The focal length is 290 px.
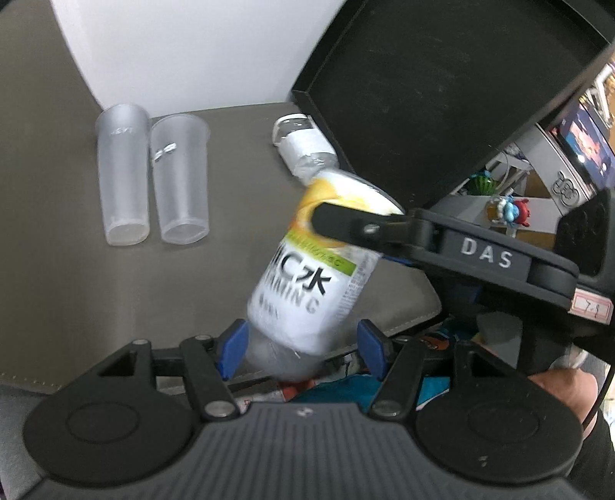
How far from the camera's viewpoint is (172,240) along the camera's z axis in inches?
11.86

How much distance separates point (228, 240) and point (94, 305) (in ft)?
0.562

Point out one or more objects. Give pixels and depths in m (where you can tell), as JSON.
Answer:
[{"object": "black box", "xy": [442, 97], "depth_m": 0.280}, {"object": "labelled drink bottle", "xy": [311, 269]}, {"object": "white label", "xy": [304, 149], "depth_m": 0.366}]

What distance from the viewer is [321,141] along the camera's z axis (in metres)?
0.370

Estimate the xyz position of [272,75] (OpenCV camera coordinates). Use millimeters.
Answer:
(-58, -338, 448)

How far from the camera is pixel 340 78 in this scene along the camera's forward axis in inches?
16.75

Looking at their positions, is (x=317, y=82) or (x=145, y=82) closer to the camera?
(x=145, y=82)

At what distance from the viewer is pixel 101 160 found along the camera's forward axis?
277 mm

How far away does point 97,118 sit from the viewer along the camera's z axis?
11.06 inches

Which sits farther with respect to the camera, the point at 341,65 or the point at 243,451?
the point at 341,65

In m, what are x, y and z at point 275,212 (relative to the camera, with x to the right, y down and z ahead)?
(-0.038, -0.061, 0.367)

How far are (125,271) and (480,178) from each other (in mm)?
438

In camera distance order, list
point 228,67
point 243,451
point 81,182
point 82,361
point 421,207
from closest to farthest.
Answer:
point 243,451, point 82,361, point 81,182, point 421,207, point 228,67

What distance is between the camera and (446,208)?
35.7cm

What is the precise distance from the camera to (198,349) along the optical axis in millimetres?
90

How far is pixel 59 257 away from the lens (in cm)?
19.0

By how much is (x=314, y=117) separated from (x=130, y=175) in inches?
12.81

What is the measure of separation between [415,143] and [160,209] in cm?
32.4
